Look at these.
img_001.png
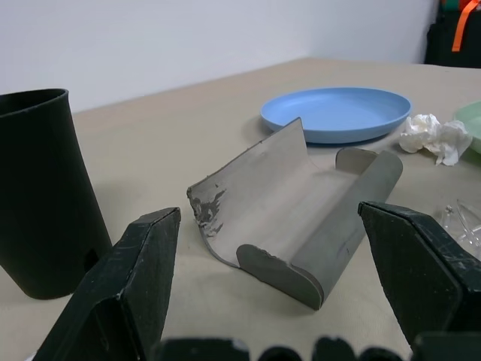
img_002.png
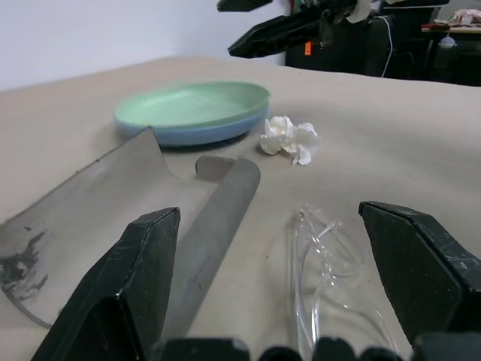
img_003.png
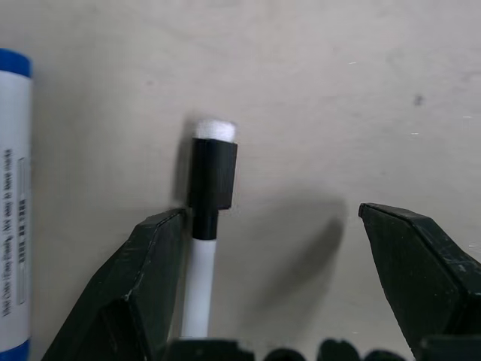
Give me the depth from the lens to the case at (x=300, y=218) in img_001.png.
Approx. 0.236 metres

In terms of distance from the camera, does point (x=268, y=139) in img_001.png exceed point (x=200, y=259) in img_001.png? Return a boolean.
True

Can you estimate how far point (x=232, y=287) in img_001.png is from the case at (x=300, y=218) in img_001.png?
Approx. 0.082 metres

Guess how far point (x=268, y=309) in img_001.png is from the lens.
Approx. 0.169 metres

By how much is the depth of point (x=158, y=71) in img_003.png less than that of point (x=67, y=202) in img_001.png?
0.068 metres

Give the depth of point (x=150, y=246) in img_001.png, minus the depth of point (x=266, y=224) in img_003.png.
-0.040 metres

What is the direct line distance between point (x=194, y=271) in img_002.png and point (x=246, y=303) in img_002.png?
Approx. 0.035 metres

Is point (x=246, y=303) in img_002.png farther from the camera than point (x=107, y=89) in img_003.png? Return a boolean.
True

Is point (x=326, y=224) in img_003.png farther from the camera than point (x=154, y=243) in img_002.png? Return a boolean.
True

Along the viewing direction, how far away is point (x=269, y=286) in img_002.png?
Approx. 0.176 metres

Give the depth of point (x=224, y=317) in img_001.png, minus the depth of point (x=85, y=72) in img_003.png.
0.067 metres

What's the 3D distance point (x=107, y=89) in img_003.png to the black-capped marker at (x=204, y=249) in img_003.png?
Approx. 0.066 metres

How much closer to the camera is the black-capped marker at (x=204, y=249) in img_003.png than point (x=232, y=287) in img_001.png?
0.078 metres

